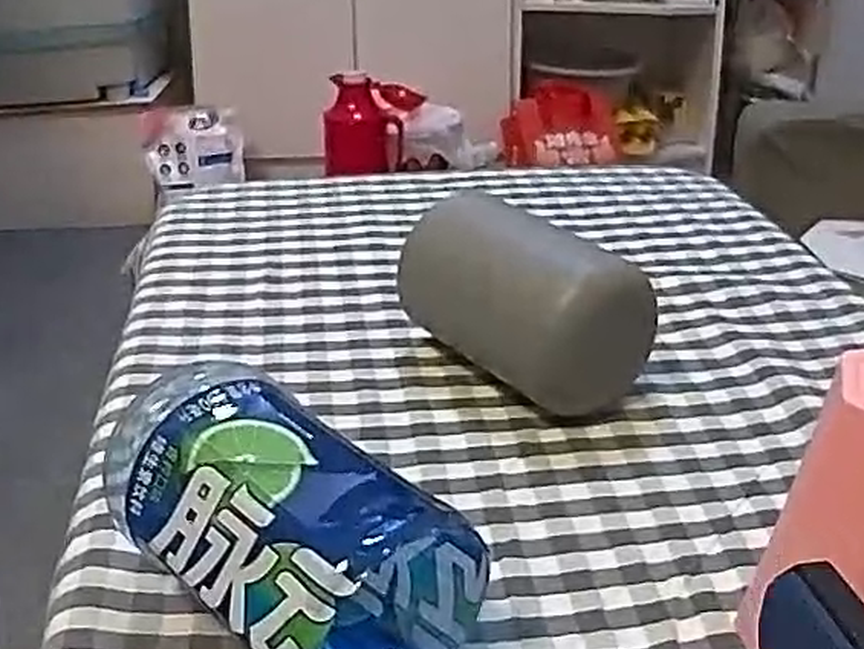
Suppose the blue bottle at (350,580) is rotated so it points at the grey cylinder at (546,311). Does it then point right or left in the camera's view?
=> right
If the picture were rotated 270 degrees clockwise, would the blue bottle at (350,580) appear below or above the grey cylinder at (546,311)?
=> below
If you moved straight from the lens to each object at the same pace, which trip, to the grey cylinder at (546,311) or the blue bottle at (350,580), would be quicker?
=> the blue bottle
